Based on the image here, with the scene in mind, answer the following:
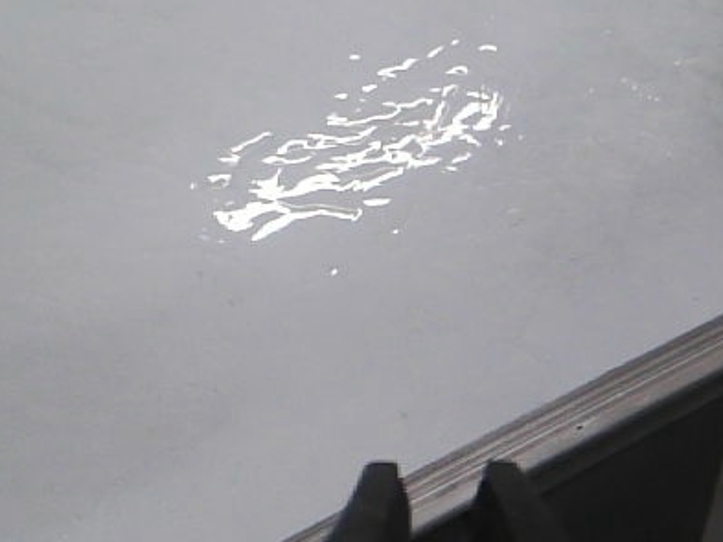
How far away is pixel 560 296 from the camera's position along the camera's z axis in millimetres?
312

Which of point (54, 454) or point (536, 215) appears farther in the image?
point (536, 215)

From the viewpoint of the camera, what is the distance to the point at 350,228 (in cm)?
29.1

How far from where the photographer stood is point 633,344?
0.320 m

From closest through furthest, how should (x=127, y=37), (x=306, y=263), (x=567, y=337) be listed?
(x=127, y=37)
(x=306, y=263)
(x=567, y=337)

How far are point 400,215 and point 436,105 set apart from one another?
0.124 ft

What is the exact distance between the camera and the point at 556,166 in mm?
306

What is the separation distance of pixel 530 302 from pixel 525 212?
31 mm

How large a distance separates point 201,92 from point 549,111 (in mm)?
114

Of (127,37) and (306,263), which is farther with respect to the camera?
(306,263)

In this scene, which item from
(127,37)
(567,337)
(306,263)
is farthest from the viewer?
(567,337)

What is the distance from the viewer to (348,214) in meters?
0.290

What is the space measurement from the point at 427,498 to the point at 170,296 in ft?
0.358

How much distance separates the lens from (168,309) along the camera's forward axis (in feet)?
0.921

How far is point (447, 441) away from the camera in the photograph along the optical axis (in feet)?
1.015

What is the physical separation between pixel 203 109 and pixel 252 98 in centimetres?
1.5

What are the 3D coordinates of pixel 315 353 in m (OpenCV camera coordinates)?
(-0.015, 0.027, 0.293)

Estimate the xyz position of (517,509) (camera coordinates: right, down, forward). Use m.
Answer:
(0.017, 0.026, 0.096)

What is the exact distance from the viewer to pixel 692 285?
1.058 feet

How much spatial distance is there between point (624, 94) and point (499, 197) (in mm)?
58

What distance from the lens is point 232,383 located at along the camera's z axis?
0.288 meters

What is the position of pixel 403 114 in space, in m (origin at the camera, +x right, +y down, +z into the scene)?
(0.014, -0.050, 0.291)

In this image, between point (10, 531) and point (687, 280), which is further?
point (687, 280)
